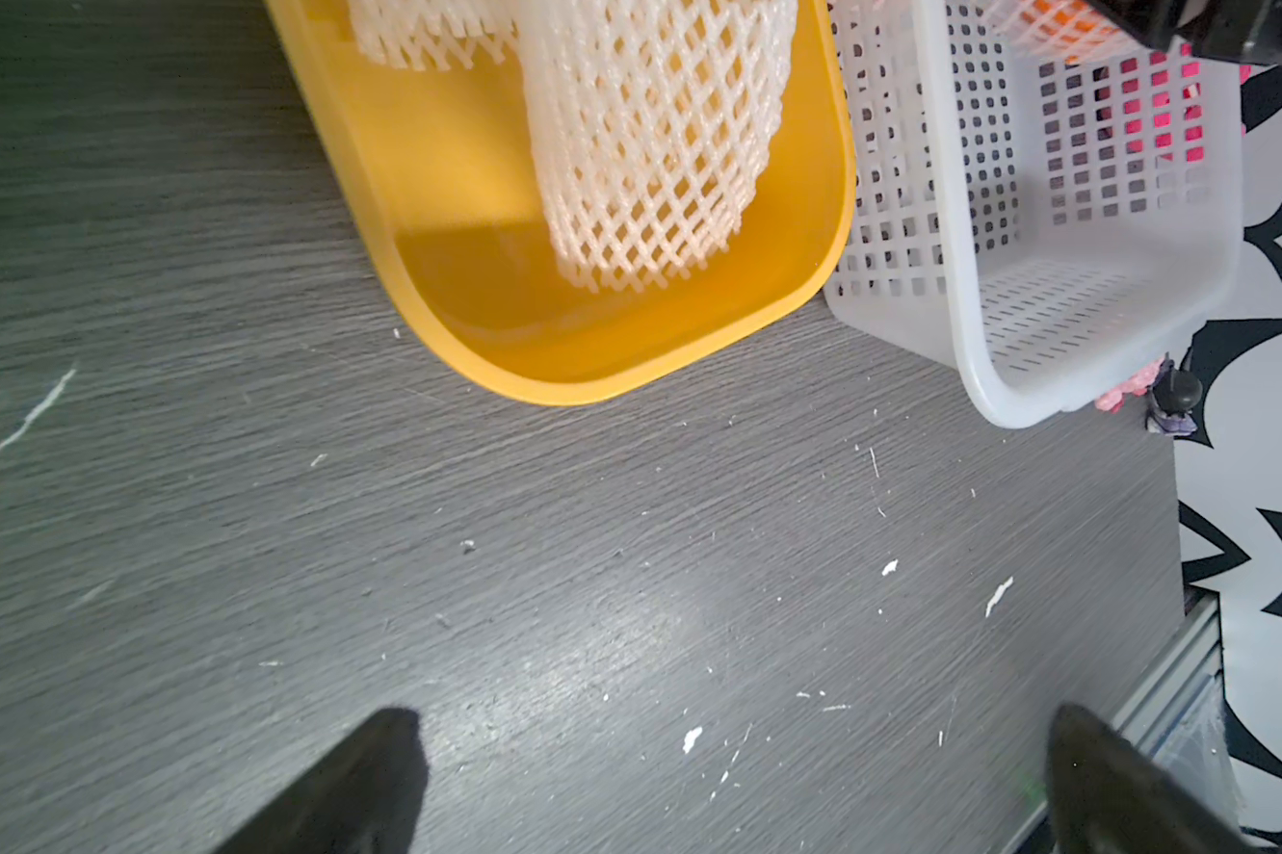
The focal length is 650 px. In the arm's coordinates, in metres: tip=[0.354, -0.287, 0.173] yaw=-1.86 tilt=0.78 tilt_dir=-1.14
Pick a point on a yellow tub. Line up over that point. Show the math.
Yellow tub: pixel (421, 133)
Where the gripper would land: (448, 549)
Error right in the picture ≈ -0.010 m
Error up in the picture ≈ 0.126 m
Picture right, in the arm's axes = (cos(yaw), sin(yaw)) = (cos(-1.86), sin(-1.86)) = (-0.285, -0.958)
Picture up, in the arm's axes = (-sin(yaw), cos(yaw)) = (0.958, -0.285)
Move = error right * picture right + error up * picture up = -0.010 * (-0.285, -0.958) + 0.126 * (0.958, -0.285) = (0.124, -0.026) m
Goal = tip + move = (0.354, -0.287) + (0.124, -0.026) = (0.478, -0.313) m
Length of the move = sqrt(0.124^2 + (-0.026)^2) = 0.127 m
Lined up before the move (within 0.02 m)? 0.127 >= 0.02, so no
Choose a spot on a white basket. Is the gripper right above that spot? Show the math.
White basket: pixel (1050, 290)
Where the gripper would land: (448, 549)
Error right in the picture ≈ 0.293 m
Error up in the picture ≈ 0.100 m
Picture right, in the arm's axes = (cos(yaw), sin(yaw)) = (cos(-1.86), sin(-1.86)) = (-0.285, -0.958)
Picture up, in the arm's axes = (-sin(yaw), cos(yaw)) = (0.958, -0.285)
Move = error right * picture right + error up * picture up = 0.293 * (-0.285, -0.958) + 0.100 * (0.958, -0.285) = (0.012, -0.309) m
Goal = tip + move = (0.354, -0.287) + (0.012, -0.309) = (0.366, -0.596) m
Length of the move = sqrt(0.012^2 + (-0.309)^2) = 0.309 m
Lined up (within 0.02 m)? 0.309 >= 0.02, so no
